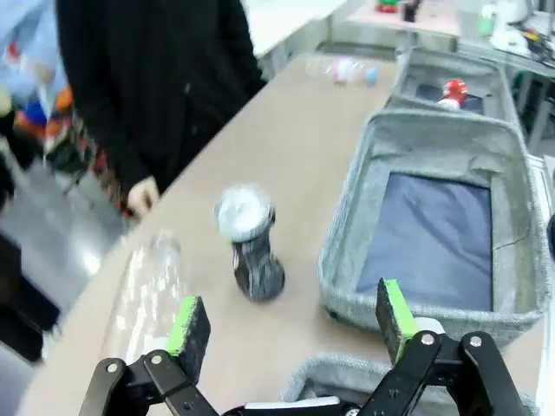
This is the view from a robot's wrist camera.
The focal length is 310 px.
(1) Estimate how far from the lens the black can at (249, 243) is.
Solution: Approx. 27.8 cm.
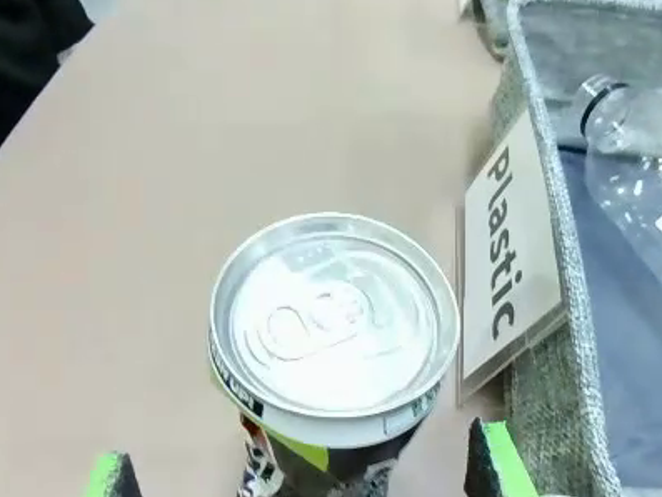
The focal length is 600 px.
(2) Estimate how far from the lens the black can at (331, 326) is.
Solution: Approx. 12.4 cm.
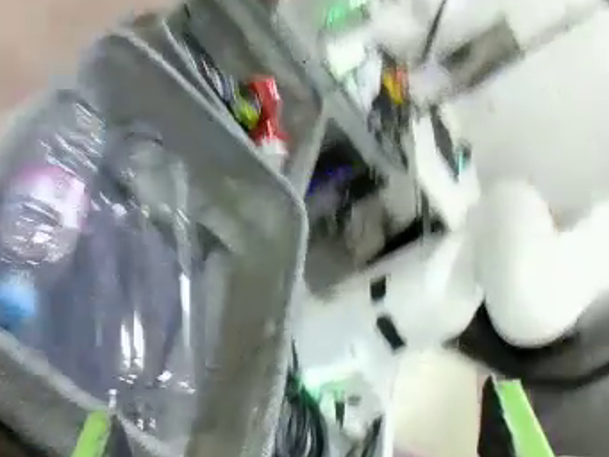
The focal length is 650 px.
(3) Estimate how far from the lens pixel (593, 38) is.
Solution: Approx. 311.3 cm.
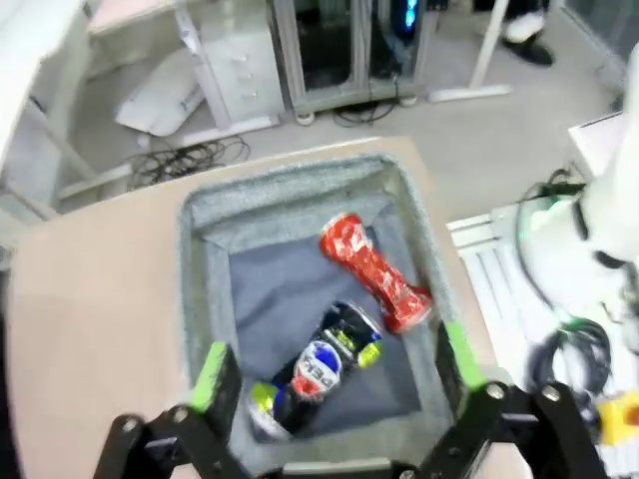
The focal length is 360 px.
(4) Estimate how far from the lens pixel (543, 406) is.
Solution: Approx. 8.0 cm.
